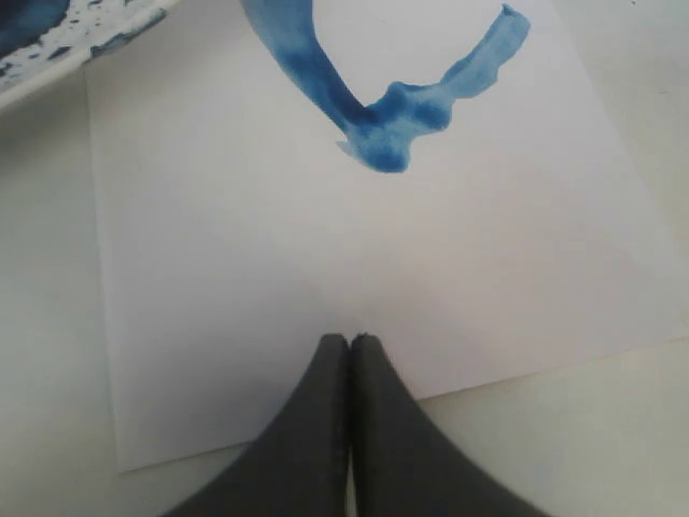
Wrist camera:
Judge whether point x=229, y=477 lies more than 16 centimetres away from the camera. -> No
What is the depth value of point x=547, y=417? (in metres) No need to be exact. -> Roughly 0.15 metres
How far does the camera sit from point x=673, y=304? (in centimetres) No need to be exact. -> Roughly 19 centimetres
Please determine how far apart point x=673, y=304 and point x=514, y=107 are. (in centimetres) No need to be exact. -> Roughly 9 centimetres
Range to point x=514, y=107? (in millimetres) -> Roughly 207 millimetres
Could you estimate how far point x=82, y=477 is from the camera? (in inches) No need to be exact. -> Roughly 4 inches
